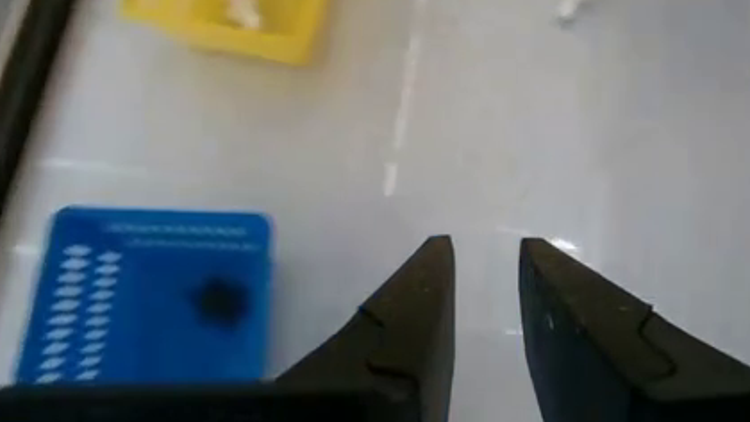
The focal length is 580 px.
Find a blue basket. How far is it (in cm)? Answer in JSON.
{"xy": [150, 313], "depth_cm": 32.8}
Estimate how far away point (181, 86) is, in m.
0.373
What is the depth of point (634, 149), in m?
0.359
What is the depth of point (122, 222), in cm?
29.6
